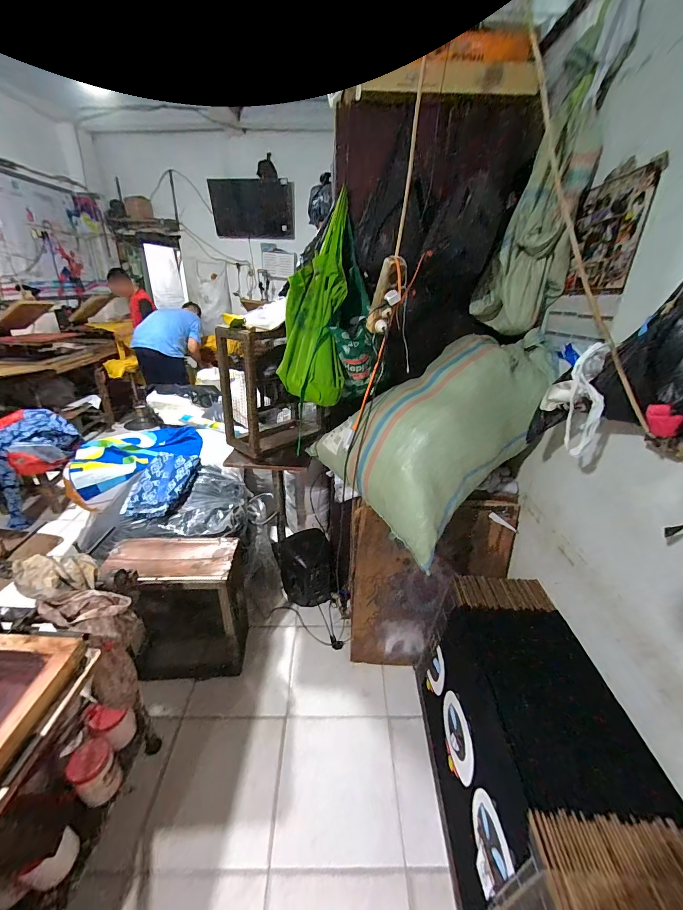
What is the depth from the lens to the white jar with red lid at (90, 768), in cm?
98.7
